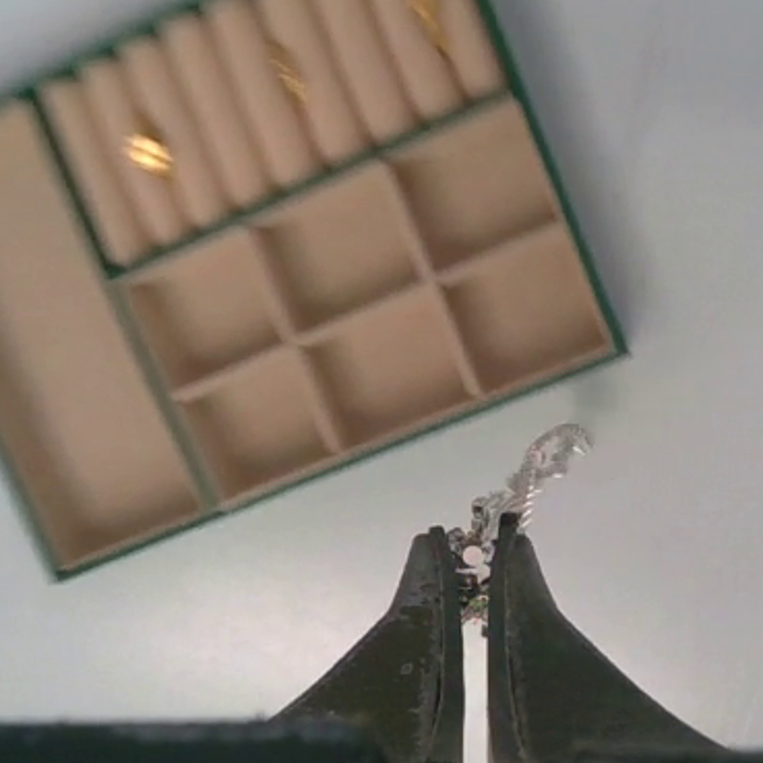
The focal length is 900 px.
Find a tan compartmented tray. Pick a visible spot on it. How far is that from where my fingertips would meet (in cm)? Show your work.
Where the fingertips would meet: at (477, 546), depth ≈ 14.9 cm
Tan compartmented tray: at (245, 253), depth ≈ 29.3 cm
Ahead = object depth − fingertip depth = 29.3 − 14.9 = 14.4 cm
Right of the fingertips ≈ -7.8 cm
Down from the fingertips ≈ -8.0 cm
Distance = √(ahead² + right² + down²) = √(14.4² + (-7.8)² + (-8.0)²) = 18.2 cm
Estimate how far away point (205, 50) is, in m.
0.277
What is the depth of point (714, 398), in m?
0.294
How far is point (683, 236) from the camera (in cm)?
28.6
